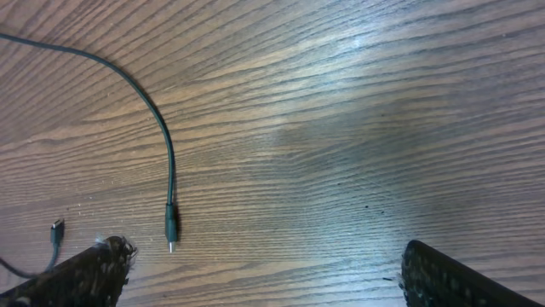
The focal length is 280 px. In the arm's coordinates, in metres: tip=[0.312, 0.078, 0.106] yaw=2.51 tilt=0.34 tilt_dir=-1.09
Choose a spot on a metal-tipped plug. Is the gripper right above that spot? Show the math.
Metal-tipped plug: at (171, 234)
Where the gripper would land: (319, 159)
Offset right in the picture: about -0.133 m
Offset up in the picture: about -0.086 m
Picture right, in the arm's axes = (cos(yaw), sin(yaw)) = (cos(2.51), sin(2.51)) = (-0.807, 0.590)
Picture up, in the arm's axes = (-sin(yaw), cos(yaw)) = (-0.590, -0.807)
Move = offset right * picture right + offset up * picture up = -0.133 * (-0.807, 0.590) + (-0.086) * (-0.590, -0.807) = (0.158, -0.009) m
New position = tip + move = (0.312, 0.078) + (0.158, -0.009) = (0.470, 0.069) m
Length of the move = sqrt(0.158^2 + (-0.009)^2) = 0.158 m
Lined up (within 0.02 m)? 0.158 >= 0.02, so no
